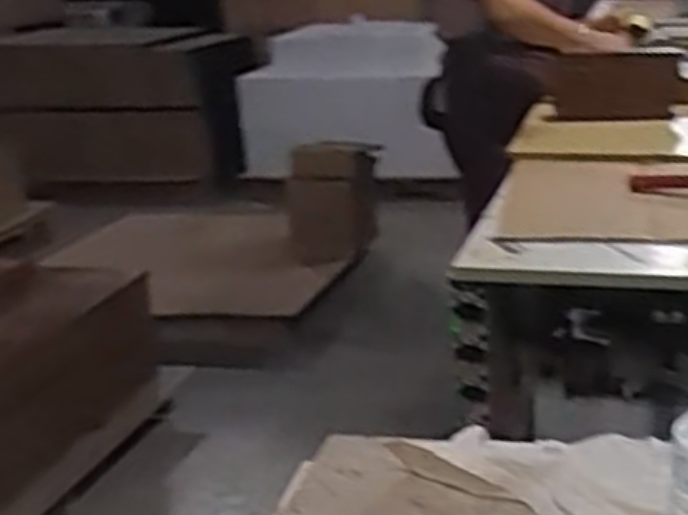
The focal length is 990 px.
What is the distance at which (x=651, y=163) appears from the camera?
66.61 inches

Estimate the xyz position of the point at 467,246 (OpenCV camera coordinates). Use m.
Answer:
(0.168, -0.015, 1.341)

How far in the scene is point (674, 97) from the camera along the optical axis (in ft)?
7.298

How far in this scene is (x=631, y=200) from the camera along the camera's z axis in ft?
4.876

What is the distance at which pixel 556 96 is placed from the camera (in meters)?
2.430

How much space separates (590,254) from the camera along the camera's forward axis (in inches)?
50.52

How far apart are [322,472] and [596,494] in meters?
0.219

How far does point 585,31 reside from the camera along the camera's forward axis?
2338 millimetres

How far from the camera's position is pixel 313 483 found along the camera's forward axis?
74.7 centimetres

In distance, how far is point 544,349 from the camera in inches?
65.80

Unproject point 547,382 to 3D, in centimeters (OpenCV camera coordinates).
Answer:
(34.6, 21.2, 165.7)

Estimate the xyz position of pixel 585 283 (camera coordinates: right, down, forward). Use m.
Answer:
(0.310, 0.032, 1.247)

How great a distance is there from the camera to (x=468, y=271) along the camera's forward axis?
1.308m
